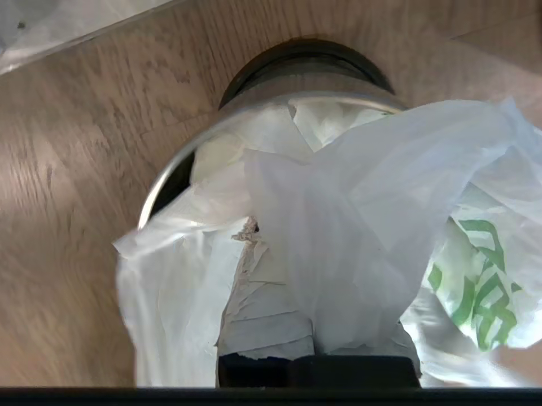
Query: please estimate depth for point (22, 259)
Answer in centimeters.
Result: 59.0 centimeters
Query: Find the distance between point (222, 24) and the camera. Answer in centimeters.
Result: 43.2 centimeters
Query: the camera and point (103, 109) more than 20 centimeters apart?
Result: yes
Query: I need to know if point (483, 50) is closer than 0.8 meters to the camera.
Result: yes
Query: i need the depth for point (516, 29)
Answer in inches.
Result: 16.1 inches
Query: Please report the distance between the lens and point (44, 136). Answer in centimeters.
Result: 50.9 centimeters
